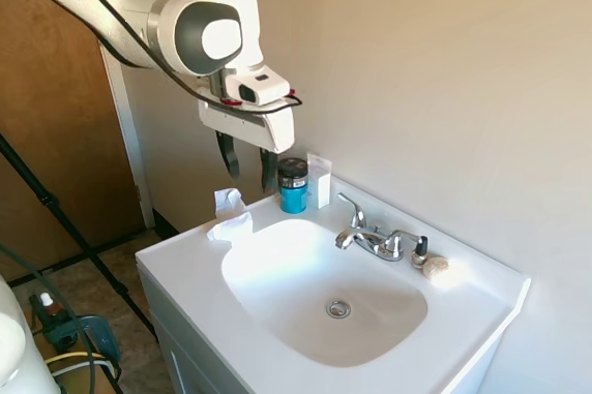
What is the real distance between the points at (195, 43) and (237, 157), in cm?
28.3
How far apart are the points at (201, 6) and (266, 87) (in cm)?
13.8
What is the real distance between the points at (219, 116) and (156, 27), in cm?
20.6
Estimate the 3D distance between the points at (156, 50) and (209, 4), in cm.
8.6
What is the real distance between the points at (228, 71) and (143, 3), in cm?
13.3
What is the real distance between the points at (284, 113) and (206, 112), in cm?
17.2
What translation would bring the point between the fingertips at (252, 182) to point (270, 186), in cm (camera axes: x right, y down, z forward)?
3.8, 1.0, -2.9
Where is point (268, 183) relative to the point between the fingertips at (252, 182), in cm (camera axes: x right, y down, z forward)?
3.6, 0.5, -3.9
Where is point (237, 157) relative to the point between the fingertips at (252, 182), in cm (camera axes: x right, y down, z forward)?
-2.8, -4.6, 0.4
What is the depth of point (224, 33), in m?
0.52
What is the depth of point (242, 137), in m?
0.68
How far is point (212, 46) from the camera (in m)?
0.51
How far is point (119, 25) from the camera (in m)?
0.52
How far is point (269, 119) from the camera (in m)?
0.61
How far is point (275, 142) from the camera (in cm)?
62.8
